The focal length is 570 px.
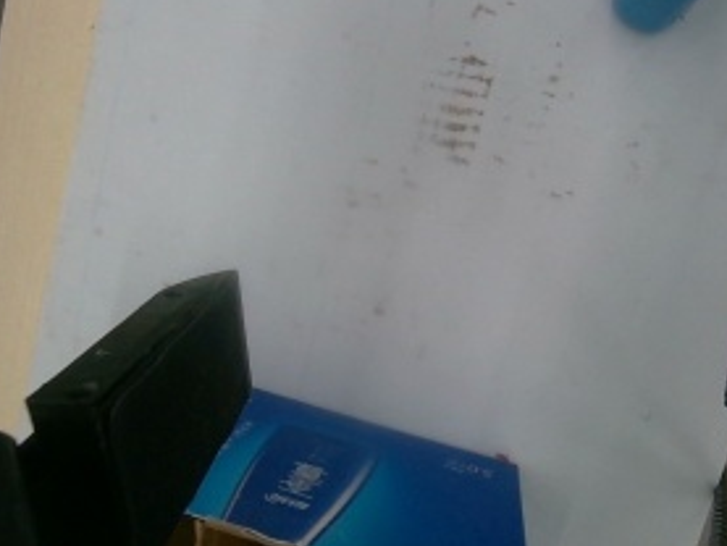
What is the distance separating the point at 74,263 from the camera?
17.69 inches

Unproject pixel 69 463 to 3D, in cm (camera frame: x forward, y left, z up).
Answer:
(6.5, 3.1, -2.0)

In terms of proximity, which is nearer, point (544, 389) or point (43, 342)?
point (544, 389)

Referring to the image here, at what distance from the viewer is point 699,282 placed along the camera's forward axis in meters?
0.36

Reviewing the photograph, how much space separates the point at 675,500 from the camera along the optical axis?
15.16 inches

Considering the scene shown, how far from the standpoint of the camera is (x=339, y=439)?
376 mm

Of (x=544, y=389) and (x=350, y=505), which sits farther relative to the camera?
(x=544, y=389)

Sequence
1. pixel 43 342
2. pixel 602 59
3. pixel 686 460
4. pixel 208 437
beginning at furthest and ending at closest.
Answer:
pixel 43 342
pixel 686 460
pixel 602 59
pixel 208 437

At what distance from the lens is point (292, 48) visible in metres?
0.40

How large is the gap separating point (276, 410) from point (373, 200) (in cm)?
15.8

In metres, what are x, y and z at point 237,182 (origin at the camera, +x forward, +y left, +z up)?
(0.416, 0.088, 0.064)

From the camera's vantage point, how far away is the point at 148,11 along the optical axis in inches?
16.33

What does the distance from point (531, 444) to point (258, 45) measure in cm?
33.8

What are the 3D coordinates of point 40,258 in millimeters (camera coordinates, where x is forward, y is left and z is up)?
(462, 243, 11)

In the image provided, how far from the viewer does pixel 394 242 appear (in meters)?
0.40

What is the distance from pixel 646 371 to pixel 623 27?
0.761ft

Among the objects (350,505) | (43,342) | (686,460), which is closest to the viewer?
(350,505)

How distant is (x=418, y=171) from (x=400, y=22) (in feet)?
0.33

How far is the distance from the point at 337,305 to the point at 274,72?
16.8 centimetres

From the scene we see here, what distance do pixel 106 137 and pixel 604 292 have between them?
37.1 cm

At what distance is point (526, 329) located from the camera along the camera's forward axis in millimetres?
386

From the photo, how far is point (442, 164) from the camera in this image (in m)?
0.38

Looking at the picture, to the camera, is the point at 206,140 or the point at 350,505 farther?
the point at 206,140
